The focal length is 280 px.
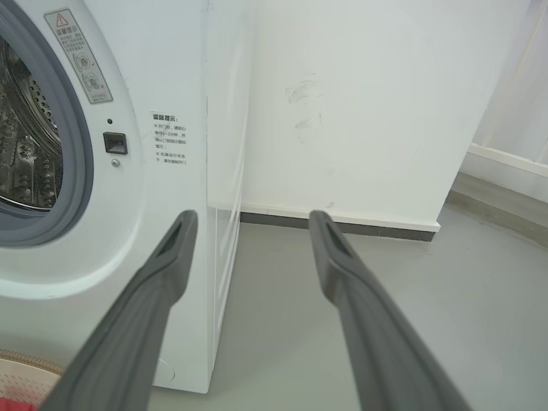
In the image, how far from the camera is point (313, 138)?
885 mm

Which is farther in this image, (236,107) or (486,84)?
(486,84)

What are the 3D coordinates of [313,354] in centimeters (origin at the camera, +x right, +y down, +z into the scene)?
(8.5, 32.7, 62.7)

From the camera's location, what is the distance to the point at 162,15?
208mm

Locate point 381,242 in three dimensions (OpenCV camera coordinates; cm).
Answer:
(37.5, 12.9, 103.1)

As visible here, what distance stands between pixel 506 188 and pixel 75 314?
1.800 m

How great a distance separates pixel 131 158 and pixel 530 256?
1.347 m

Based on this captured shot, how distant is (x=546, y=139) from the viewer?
126.2 cm

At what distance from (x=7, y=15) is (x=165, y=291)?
0.315 metres

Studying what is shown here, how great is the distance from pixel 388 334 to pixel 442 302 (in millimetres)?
900

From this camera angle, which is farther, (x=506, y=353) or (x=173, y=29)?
(x=506, y=353)

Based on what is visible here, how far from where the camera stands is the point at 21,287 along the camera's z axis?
386mm

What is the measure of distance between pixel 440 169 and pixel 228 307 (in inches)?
30.53

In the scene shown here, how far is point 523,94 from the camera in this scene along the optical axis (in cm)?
124.6

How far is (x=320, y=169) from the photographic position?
3.067 ft

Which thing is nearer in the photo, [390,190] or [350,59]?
[350,59]

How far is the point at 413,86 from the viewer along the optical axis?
32.01 inches

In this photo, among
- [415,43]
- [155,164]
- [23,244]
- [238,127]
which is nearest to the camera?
[155,164]

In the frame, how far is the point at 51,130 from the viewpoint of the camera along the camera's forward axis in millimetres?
673

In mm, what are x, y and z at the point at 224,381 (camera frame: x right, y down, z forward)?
(-98, 349, 551)

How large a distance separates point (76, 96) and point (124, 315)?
28.3 centimetres

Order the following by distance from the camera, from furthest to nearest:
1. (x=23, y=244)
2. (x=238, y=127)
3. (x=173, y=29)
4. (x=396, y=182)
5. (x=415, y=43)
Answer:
(x=396, y=182) → (x=415, y=43) → (x=238, y=127) → (x=23, y=244) → (x=173, y=29)

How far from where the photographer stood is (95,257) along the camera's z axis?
362 millimetres
